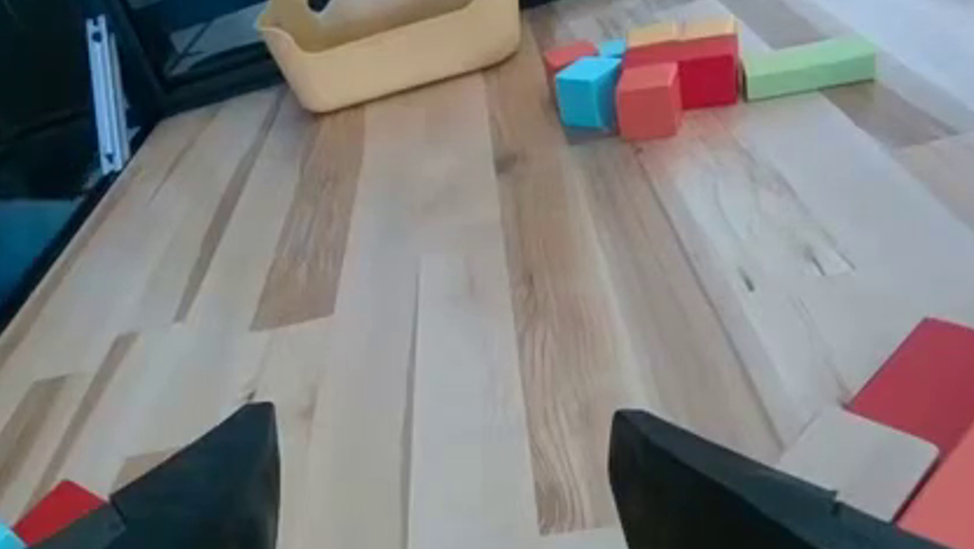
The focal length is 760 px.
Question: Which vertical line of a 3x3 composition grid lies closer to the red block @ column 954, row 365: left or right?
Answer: Right.

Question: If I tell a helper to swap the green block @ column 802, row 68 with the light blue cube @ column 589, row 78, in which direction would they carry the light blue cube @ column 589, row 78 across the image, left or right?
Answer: Right.

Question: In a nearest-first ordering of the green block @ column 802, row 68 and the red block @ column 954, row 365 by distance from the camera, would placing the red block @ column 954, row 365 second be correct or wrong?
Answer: Wrong.

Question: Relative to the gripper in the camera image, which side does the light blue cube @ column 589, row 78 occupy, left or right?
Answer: Right.

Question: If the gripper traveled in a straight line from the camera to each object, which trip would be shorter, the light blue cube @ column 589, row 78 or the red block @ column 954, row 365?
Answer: The red block.

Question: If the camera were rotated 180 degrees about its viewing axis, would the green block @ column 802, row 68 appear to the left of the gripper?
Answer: Yes.

